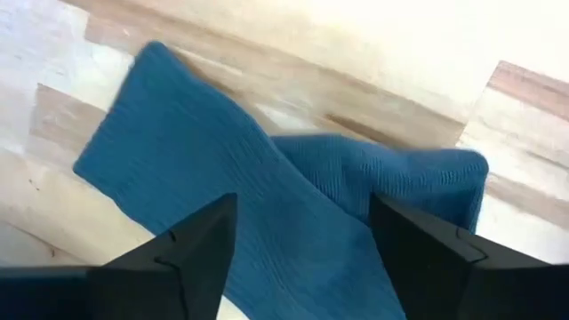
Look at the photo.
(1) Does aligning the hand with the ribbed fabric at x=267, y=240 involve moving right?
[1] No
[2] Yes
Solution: 1
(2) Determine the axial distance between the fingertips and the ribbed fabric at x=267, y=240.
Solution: 1.6 cm.
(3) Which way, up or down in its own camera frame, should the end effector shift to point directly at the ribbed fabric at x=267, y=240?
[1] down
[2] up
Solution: 1
